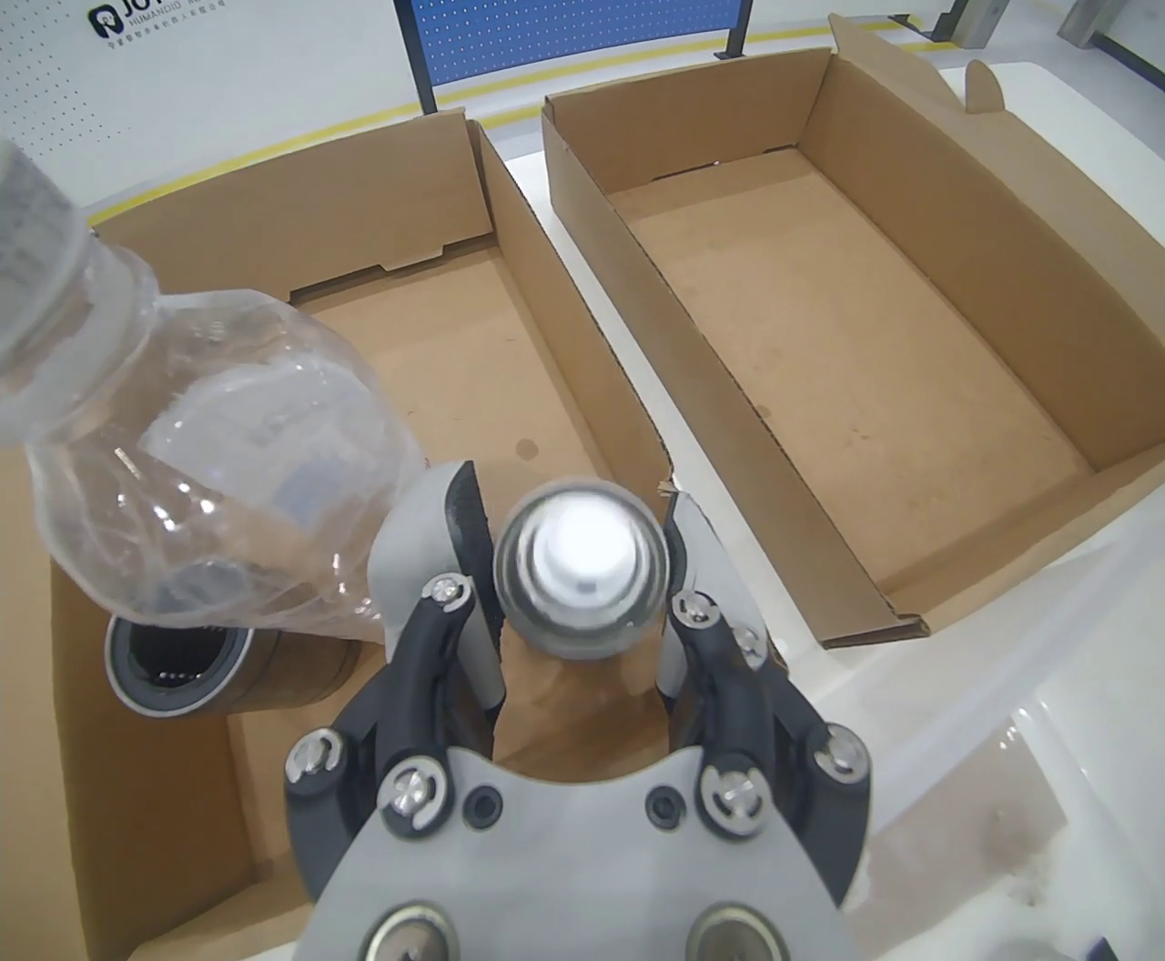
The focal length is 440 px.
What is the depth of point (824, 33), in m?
1.958
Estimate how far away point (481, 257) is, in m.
0.275
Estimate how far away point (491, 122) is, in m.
1.690
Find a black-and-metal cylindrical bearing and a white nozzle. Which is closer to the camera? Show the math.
Black-and-metal cylindrical bearing: at (178, 649), depth ≈ 13.3 cm
White nozzle: at (580, 568), depth ≈ 9.7 cm
Comparison: 9.7 < 13.3
Closer to the camera: white nozzle
